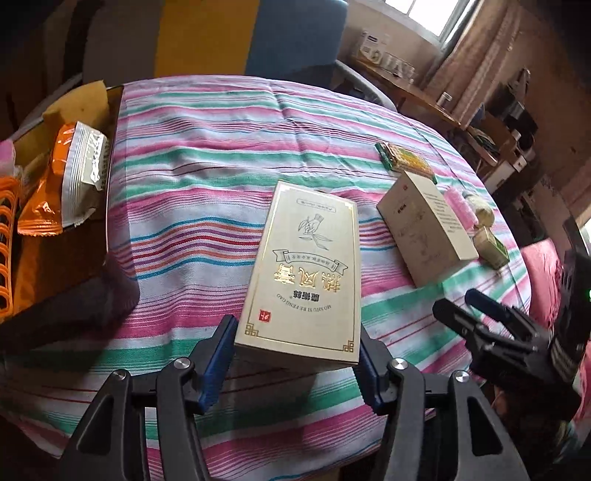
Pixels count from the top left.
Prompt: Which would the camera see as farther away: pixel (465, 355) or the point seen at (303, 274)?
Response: Pixel (465, 355), I'd say.

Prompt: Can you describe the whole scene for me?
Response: A table covered with a striped cloth in pink, green and white holds several packaged items, with a cream box held between black gripper fingers in front. A dark open box with an orange and white packet inside sits on the left, while another cream box and some small items lie on the right. Behind the table are a chair, a window with a curtain and a cluttered side table, and another black gripper reaches in from the right.

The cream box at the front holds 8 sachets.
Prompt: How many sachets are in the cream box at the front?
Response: It holds 8 sachets.

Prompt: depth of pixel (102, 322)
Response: Looks like 3.9 inches.

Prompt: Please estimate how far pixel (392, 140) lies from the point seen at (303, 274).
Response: Around 14.6 inches, point to point.

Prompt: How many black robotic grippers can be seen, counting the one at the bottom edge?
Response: There are two black grippers.

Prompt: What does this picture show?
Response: It shows a black gripper at a cream box with gold lettering above a table with a striped cloth, with other packaged goods around it.

